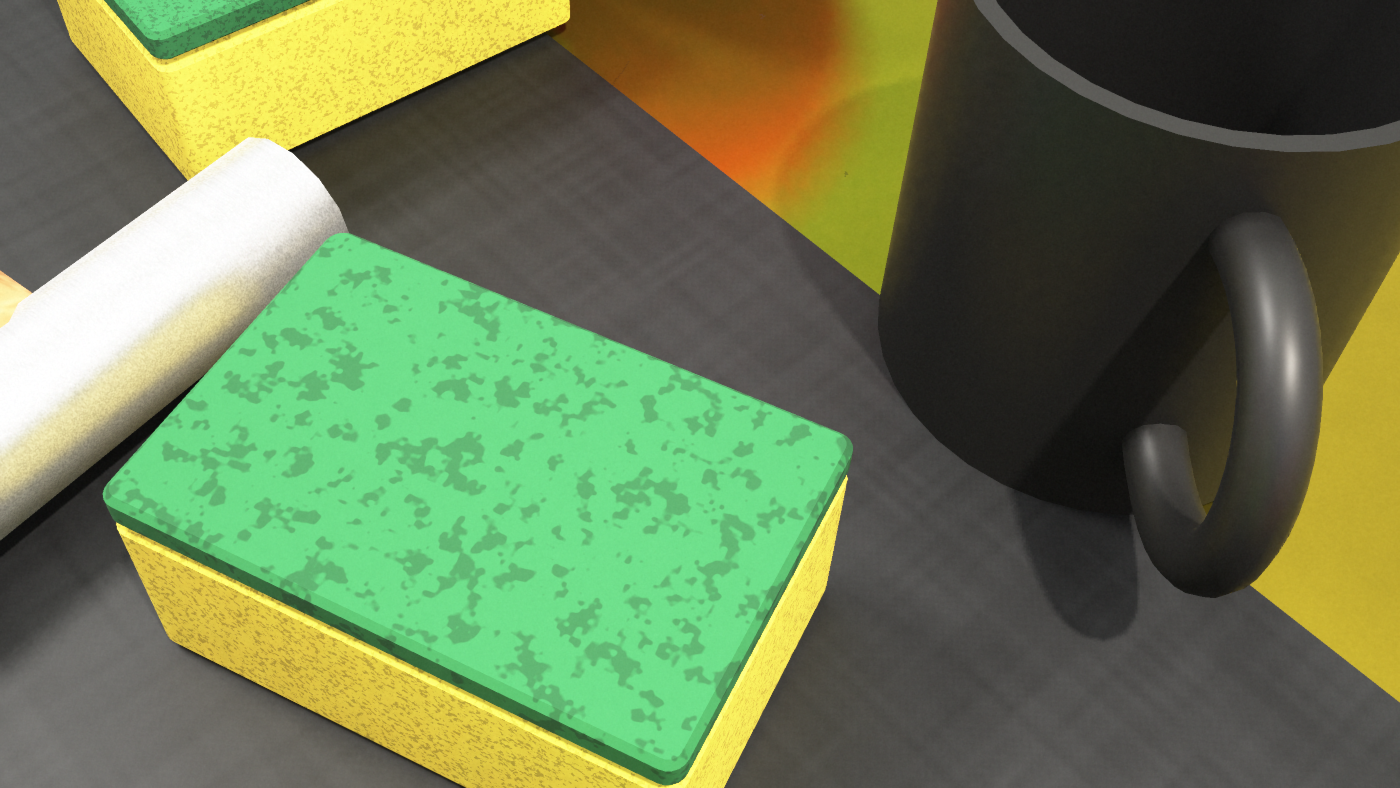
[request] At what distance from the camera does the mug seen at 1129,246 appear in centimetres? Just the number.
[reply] 20.8
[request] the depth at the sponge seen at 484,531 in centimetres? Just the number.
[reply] 20.1
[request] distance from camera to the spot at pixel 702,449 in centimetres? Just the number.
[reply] 21.1
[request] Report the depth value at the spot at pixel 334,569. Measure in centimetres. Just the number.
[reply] 19.7
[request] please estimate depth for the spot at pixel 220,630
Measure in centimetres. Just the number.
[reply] 21.8
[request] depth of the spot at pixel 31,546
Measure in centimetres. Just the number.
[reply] 24.2
